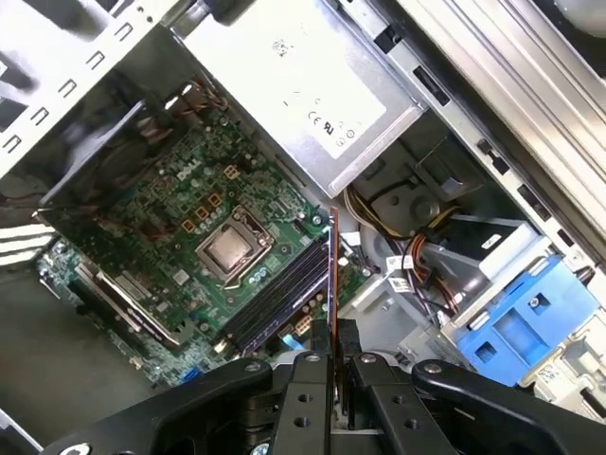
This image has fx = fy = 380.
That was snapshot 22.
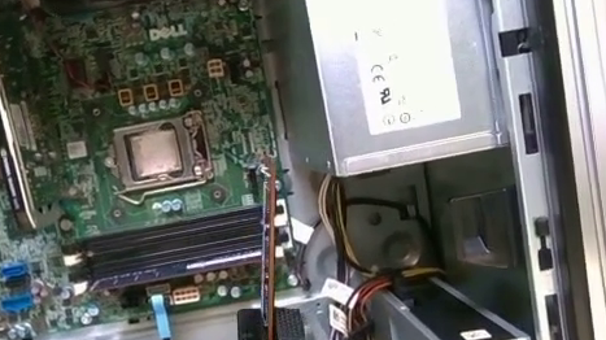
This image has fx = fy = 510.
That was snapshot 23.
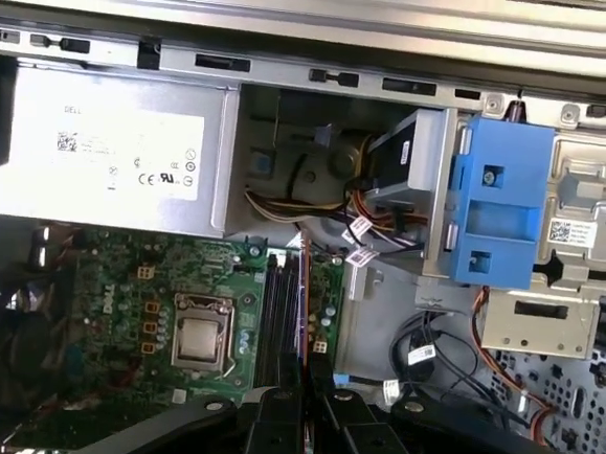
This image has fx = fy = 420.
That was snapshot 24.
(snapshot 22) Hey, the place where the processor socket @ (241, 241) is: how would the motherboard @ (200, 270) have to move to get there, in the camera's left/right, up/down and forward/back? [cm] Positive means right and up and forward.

(4.1, 3.0, -0.7)

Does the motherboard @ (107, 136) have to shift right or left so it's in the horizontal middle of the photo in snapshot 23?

right

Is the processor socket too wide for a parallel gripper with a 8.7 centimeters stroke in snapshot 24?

No

